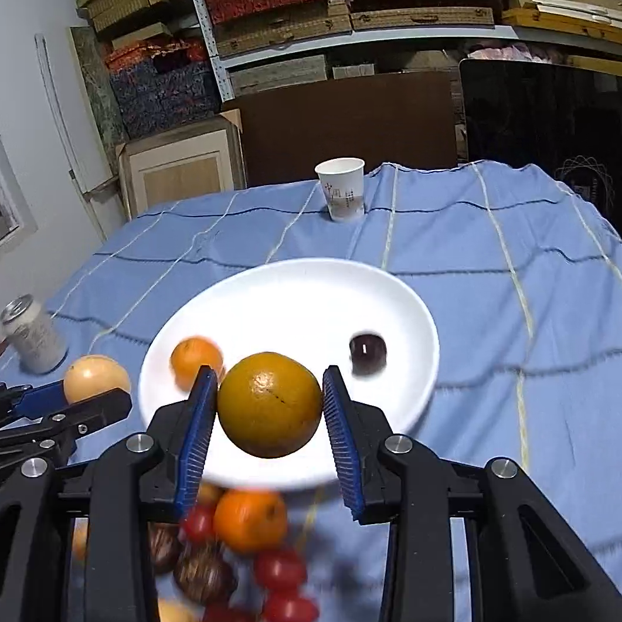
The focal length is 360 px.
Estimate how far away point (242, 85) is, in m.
1.308
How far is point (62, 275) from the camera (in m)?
1.391
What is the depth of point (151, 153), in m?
1.477
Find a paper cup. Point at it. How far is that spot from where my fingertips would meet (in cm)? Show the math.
Where the fingertips would meet: pixel (273, 384), depth ≈ 12.9 cm
Paper cup: pixel (342, 174), depth ≈ 47.9 cm
Ahead = object depth − fingertip depth = 47.9 − 12.9 = 35.0 cm
Right of the fingertips ≈ 9.8 cm
Down from the fingertips ≈ -18.9 cm
Distance = √(ahead² + right² + down²) = √(35.0² + 9.8² + (-18.9)²) = 41.0 cm
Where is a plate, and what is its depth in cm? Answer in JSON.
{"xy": [302, 309], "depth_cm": 36.8}
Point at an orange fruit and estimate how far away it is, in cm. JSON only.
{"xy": [250, 521], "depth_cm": 17.7}
